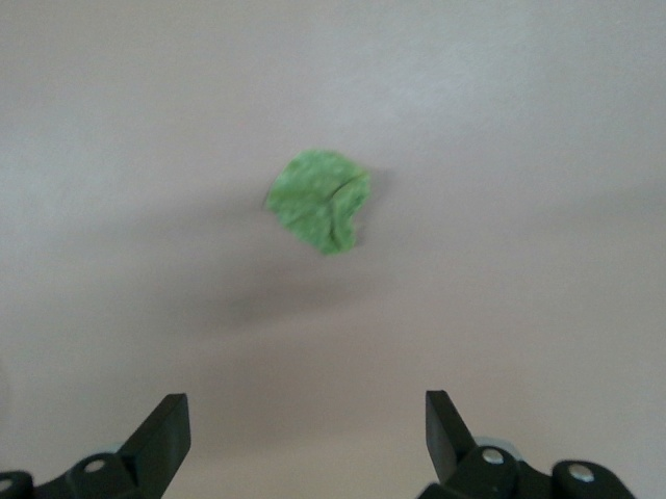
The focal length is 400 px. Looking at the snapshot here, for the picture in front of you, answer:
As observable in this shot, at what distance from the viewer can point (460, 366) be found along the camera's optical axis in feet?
1.490

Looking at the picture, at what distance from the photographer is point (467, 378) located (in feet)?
1.503

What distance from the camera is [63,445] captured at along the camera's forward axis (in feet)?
1.623

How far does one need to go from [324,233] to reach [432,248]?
0.114 meters

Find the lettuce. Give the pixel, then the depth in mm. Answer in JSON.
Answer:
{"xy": [321, 202], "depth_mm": 404}

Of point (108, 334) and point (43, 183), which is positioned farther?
point (108, 334)

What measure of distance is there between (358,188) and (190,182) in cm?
17.0

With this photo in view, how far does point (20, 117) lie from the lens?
395 millimetres

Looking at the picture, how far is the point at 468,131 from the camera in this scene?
1.276ft

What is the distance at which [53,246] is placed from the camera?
42.9 centimetres

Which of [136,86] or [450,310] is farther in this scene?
[450,310]

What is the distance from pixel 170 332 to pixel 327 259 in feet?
0.648

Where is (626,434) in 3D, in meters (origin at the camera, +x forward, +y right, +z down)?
(0.472, 0.345, 0.217)

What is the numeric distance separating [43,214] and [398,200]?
0.372m

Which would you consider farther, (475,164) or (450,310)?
(450,310)

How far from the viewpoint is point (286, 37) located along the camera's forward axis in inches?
14.62

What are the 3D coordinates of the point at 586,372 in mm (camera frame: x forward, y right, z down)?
(453, 285, 138)

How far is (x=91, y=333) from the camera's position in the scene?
45.4 cm
